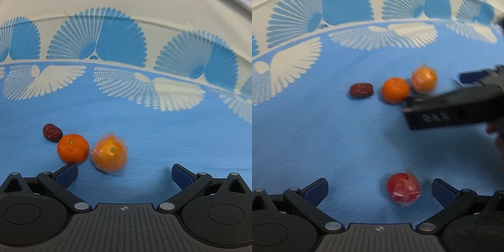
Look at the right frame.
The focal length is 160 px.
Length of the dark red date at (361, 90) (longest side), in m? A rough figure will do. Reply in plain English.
At its longest, the dark red date at (361, 90) measures roughly 0.03 meters.
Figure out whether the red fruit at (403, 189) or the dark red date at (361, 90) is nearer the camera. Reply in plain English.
From the camera's viewpoint, the closer of the dark red date at (361, 90) and the red fruit at (403, 189) is the red fruit.
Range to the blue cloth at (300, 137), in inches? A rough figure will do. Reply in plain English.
From the viewpoint of this photo, the blue cloth at (300, 137) is 7 inches away.
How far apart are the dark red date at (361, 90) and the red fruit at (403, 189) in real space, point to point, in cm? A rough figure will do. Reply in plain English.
The vector from the dark red date at (361, 90) to the red fruit at (403, 189) has a length of 14 centimeters.
